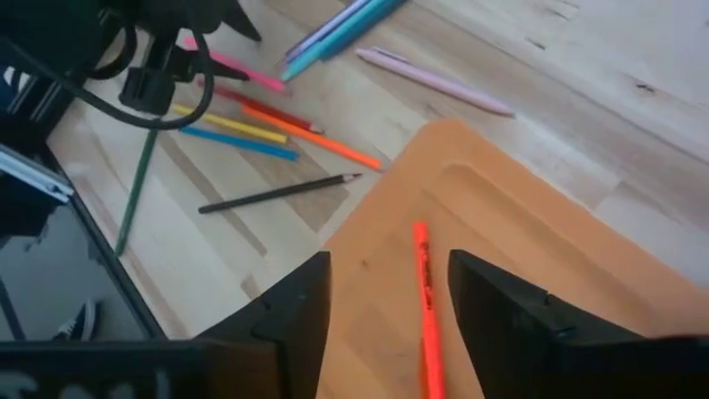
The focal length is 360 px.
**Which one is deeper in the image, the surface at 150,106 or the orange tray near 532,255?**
The surface at 150,106

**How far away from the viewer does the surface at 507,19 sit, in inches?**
11.1 inches

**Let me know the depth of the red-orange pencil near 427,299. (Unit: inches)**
10.6 inches

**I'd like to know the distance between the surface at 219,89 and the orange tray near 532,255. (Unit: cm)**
33.8 centimetres

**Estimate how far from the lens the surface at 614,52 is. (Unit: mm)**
251 millimetres

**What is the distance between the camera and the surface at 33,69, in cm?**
21.4 centimetres

